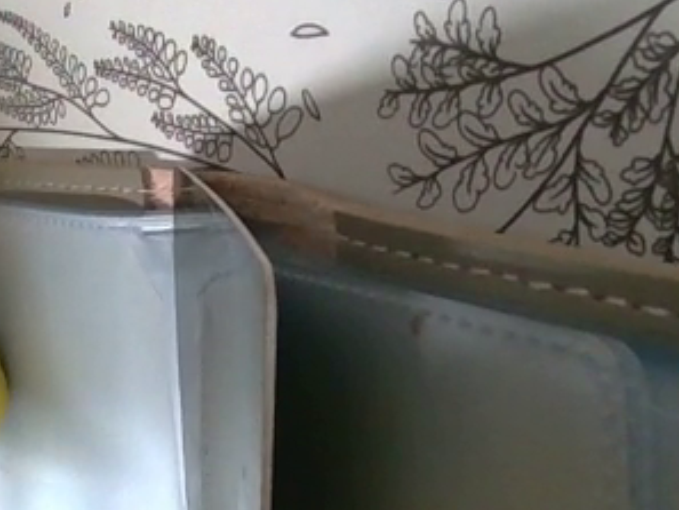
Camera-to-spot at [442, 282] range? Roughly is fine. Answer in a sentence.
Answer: The depth is 0.09 m.
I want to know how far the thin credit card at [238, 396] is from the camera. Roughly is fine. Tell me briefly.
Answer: Roughly 0.11 m from the viewpoint.
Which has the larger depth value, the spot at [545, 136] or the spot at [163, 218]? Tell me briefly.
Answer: The spot at [163, 218], I'd say.
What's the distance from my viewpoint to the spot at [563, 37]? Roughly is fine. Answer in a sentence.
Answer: The camera is 0.08 m from the spot at [563, 37].
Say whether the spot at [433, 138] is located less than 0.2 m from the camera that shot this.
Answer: yes
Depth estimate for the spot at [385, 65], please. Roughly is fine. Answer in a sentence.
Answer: The camera is 0.10 m from the spot at [385, 65].
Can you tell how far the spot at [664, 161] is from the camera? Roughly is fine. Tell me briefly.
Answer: About 0.08 m from the camera.
